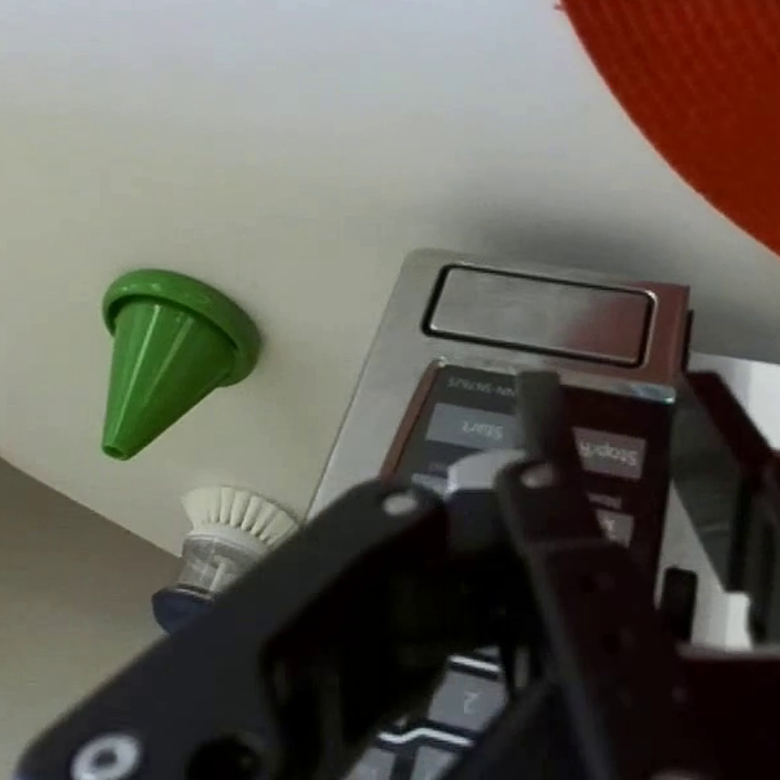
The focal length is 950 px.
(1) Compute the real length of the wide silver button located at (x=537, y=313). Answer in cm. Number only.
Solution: 6.4
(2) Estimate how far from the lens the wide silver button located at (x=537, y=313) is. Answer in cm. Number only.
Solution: 28.1
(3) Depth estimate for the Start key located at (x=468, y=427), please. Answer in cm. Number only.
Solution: 25.8
